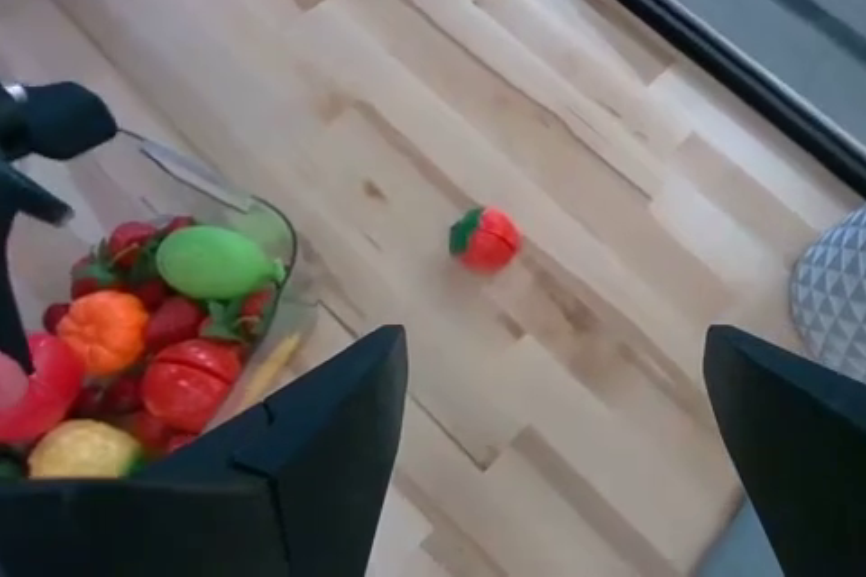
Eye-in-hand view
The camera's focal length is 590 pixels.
Operator: How far is the red fruit at pixel (177, 318) beyond where the jaws currently end, along the gripper axis? No need to be exact. Reply in plain English.
Robot: Looking down the gripper's axis, the fingertips are behind the red fruit at pixel (177, 318) by 23 cm.
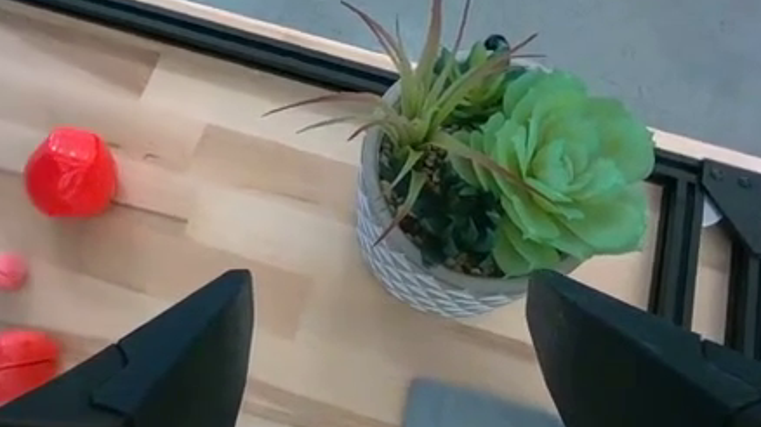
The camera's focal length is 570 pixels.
Operator: How far is the red ball at pixel (70, 165) beyond where the jaws currently end, along the gripper axis? No need to be exact. Reply in plain English.
Robot: Looking down the gripper's axis, the fingertips are behind the red ball at pixel (70, 165) by 24 cm.
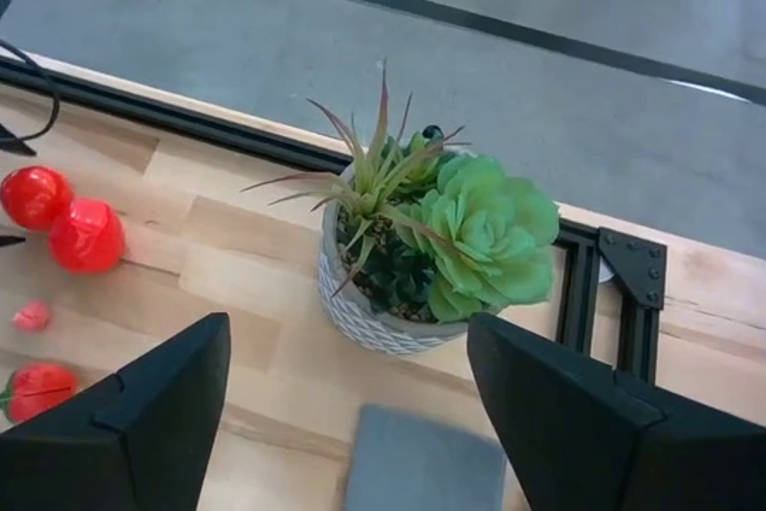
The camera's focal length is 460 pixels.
Operator: How far is the red fruit at pixel (34, 190) beyond where the jaws currently end, along the gripper axis? No need to be exact. Reply in plain English.
Robot: Looking down the gripper's axis, the fingertips are behind the red fruit at pixel (34, 190) by 26 cm.
